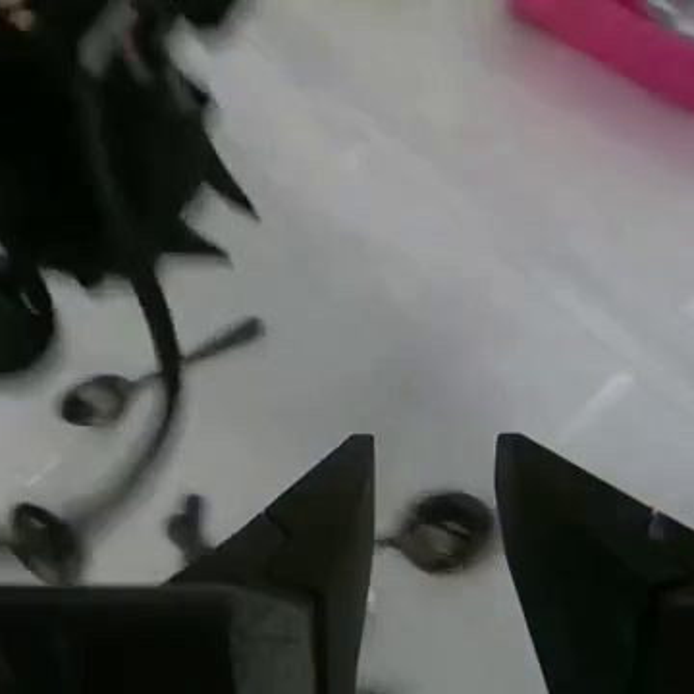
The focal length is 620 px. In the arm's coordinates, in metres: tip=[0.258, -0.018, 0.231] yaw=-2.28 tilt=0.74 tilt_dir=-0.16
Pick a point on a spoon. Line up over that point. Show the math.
Spoon: at (93, 403)
Going straight down, the gripper lands at: (596, 494)
Gap right in the image ≈ -0.339 m
Gap up in the image ≈ 0.068 m
Image right, in the arm's axes = (cos(yaw), sin(yaw)) = (cos(-2.28), sin(-2.28)) = (-0.651, -0.759)
Image up, in the arm's axes = (-sin(yaw), cos(yaw)) = (0.759, -0.651)
Move = gap right × image right + gap up × image up = -0.339 × (-0.651, -0.759) + 0.068 × (0.759, -0.651) = (0.272, 0.213) m
Target = tip + move = (0.258, -0.018) + (0.272, 0.213) = (0.530, 0.195) m
Distance to move = √(0.272² + 0.213²) = 0.345 m
Already lined up (within 0.02 m)? 0.345 ≥ 0.02, so no
